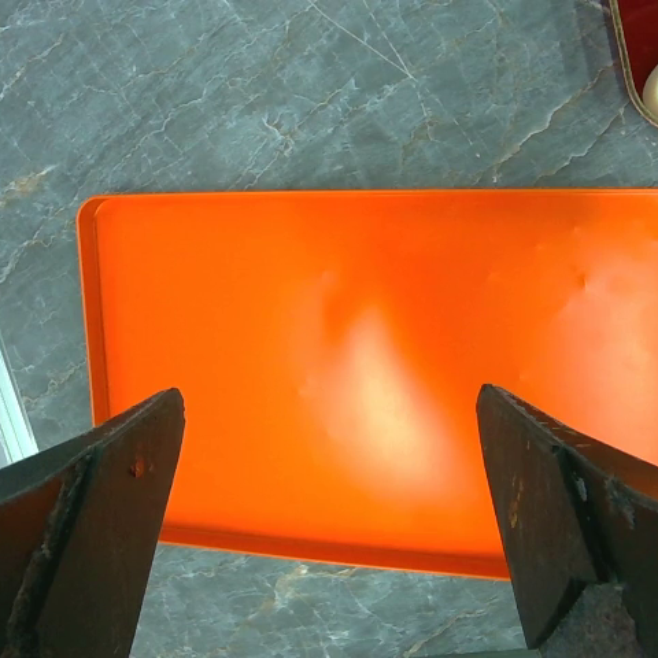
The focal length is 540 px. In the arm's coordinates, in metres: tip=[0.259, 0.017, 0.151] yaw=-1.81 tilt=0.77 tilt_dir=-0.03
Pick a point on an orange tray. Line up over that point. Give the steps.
Orange tray: at (329, 329)
Where the gripper would land: (385, 332)
Offset right in the picture ≈ -0.030 m
Offset up in the picture ≈ 0.001 m
Picture right, in the arm's axes = (cos(yaw), sin(yaw)) = (cos(-1.81), sin(-1.81)) = (-0.237, -0.972)
Picture up, in the arm's axes = (-sin(yaw), cos(yaw)) = (0.972, -0.237)
Move = offset right * picture right + offset up * picture up = -0.030 * (-0.237, -0.972) + 0.001 * (0.972, -0.237) = (0.008, 0.029) m
Goal = tip + move = (0.259, 0.017) + (0.008, 0.029) = (0.267, 0.046) m
Length of the move = sqrt(0.008^2 + 0.029^2) = 0.030 m
Already lined up (within 0.02 m)? 0.030 >= 0.02, so no
